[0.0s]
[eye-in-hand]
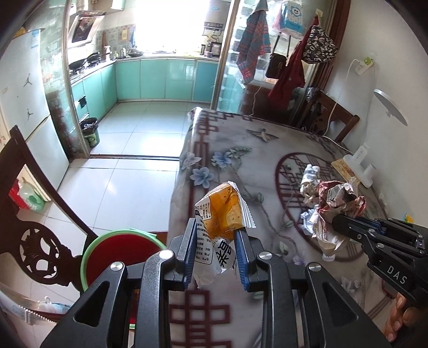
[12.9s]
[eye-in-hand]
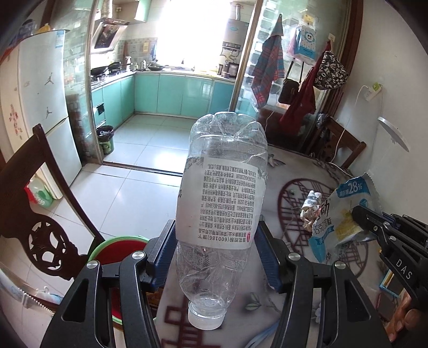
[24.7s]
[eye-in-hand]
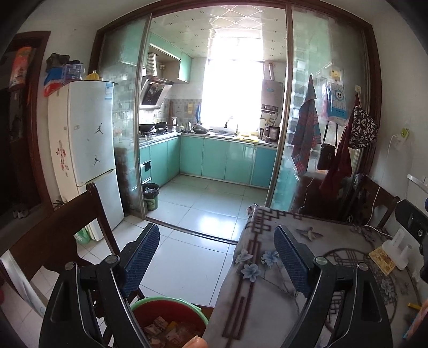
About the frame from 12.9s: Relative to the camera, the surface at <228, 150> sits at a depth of 0.096 meters.
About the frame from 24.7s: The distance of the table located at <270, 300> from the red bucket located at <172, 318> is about 0.336 meters.
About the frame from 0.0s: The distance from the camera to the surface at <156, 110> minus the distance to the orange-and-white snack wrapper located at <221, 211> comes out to 2.013 meters.
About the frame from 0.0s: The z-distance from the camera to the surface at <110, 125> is 1.766 meters.
